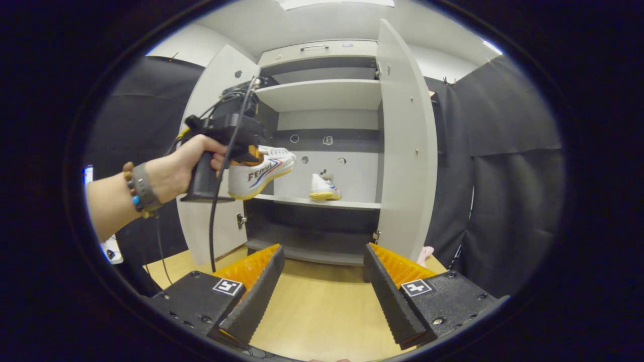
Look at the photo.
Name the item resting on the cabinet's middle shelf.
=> a white shoe
What is the depth value of the shelf @ column 322, row 202? (Unit: centimeters) Roughly is fine. Number only.
=> 48
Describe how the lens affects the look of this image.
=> A fisheye lens bends straight lines and leaves dark, rounded borders around the view.
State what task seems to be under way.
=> putting shoes in or taking them out of a cabinet
Could you estimate how far the surface at column 305, row 74 is from the camera? (Unit: centimeters) Roughly is fine. Number only.
=> 60
